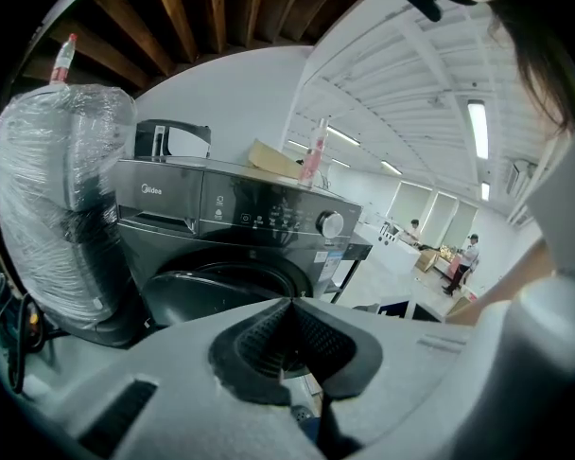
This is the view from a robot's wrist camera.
- Ranking pixel 208,339 and pixel 261,220 by distance from the camera, which comes out farther?
= pixel 261,220
- Can you estimate how far pixel 369,277 is from pixel 407,248? Answer in metres. Digits only.
= 1.29
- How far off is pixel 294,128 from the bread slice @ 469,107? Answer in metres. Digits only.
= not in this picture
- Which sits closer to the camera, pixel 312,96 or the washing machine @ 235,212, in this frame?
= washing machine @ 235,212
